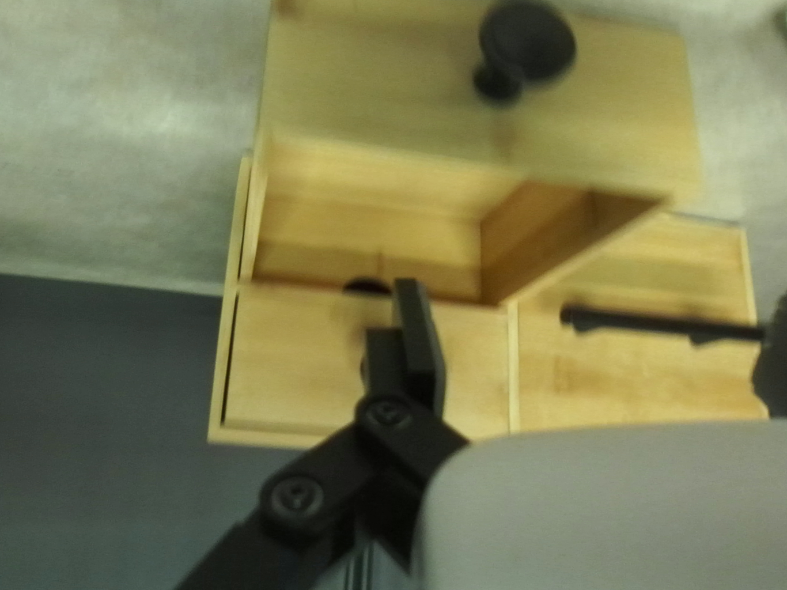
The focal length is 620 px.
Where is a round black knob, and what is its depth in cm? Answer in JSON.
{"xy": [528, 44], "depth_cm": 18.4}
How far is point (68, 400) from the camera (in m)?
0.697
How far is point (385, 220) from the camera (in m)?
0.381
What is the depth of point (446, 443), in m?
0.095
